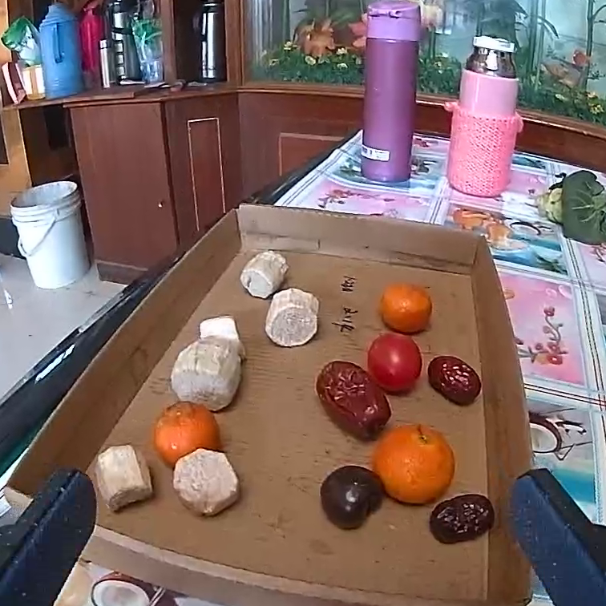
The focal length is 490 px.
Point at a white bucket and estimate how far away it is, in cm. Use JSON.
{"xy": [46, 212], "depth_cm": 164.9}
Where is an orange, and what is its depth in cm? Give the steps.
Location: (410, 454)
Edge pixels: (372, 464), (454, 464)
Span in pixels = 454 − 372 = 82 px
Real span ≈ 3.5 cm
Depth = focal length × real span ÷ span in pixels = 490 × 3.5 ÷ 82 = 20.9 cm
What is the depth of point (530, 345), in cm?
31.1
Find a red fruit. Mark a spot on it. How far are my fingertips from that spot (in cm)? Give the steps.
Where the fingertips would meet: at (303, 454), depth ≈ 13.1 cm
Red fruit: at (393, 356), depth ≈ 25.6 cm
Forward = object depth − fingertip depth = 25.6 − 13.1 = 12.5 cm
Right of the fingertips ≈ 4.7 cm
Down from the fingertips ≈ -1.9 cm
Distance = √(forward² + right² + down²) = √(12.5² + 4.7² + (-1.9)²) = 13.5 cm
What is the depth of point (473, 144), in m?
0.507
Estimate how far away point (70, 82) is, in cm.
148.6
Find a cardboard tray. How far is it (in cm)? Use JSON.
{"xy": [268, 555], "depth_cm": 18.7}
